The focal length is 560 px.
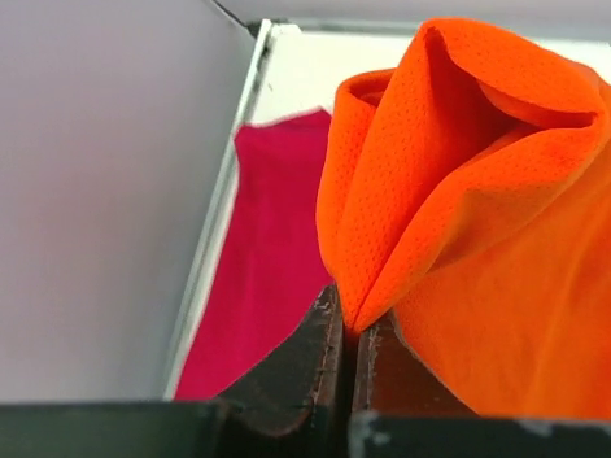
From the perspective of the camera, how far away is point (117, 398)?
468 mm

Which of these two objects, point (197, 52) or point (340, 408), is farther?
point (197, 52)

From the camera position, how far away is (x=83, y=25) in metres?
0.37

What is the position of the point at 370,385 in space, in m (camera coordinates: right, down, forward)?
(0.010, 0.023, 0.082)

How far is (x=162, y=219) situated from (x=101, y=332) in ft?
0.32

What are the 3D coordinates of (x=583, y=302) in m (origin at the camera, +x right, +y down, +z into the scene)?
(0.134, 0.036, 0.255)

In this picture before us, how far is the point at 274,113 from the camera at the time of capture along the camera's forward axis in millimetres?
435

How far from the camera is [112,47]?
1.279 feet

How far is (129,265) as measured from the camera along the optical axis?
44.7 cm

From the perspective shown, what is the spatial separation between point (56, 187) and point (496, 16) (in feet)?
1.00

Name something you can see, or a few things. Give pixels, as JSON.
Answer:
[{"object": "orange mesh t-shirt", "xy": [506, 182]}]

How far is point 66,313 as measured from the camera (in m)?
0.41

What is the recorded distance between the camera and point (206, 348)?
39.0 centimetres

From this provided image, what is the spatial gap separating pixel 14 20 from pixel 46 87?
41 mm

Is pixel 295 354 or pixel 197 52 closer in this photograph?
pixel 295 354

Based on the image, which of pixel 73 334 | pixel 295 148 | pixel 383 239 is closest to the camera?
pixel 383 239

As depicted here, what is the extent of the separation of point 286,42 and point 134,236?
0.621 ft

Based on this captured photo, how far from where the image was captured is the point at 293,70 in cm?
43.4
